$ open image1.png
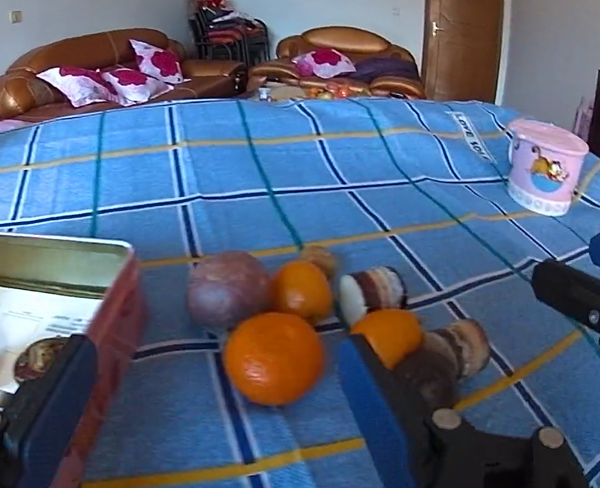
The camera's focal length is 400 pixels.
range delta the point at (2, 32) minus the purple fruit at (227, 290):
154.1 cm
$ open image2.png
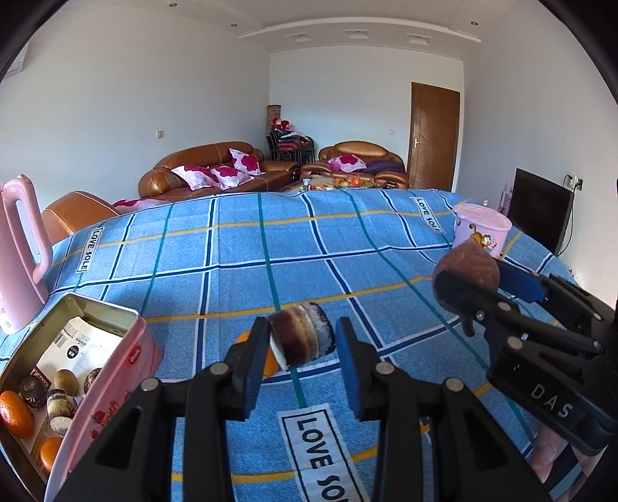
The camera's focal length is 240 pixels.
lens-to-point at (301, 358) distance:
11.4 cm
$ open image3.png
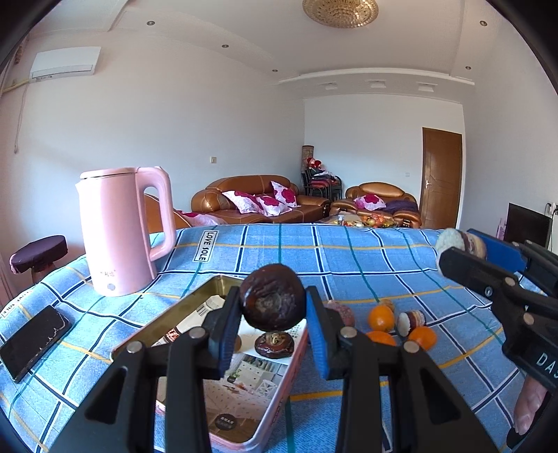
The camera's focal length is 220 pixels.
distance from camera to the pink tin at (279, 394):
12.4 cm
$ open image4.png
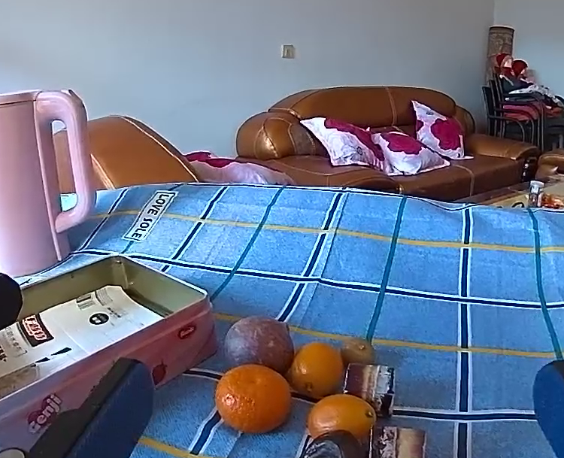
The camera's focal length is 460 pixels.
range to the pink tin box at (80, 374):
26.5 cm
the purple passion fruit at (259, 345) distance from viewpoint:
29.7 cm
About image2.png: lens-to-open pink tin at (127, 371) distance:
12.5 cm
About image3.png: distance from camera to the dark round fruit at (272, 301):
10.4 cm
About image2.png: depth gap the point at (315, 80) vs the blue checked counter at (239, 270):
300.2 cm
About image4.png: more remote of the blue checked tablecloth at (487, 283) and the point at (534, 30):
The point at (534, 30)
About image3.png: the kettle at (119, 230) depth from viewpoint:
28.3 cm
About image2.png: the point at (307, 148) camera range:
366.2 cm
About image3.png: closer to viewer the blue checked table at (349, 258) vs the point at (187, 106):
The blue checked table at (349, 258)
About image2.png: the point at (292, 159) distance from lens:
356.1 cm
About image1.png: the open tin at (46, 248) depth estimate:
20.5 cm
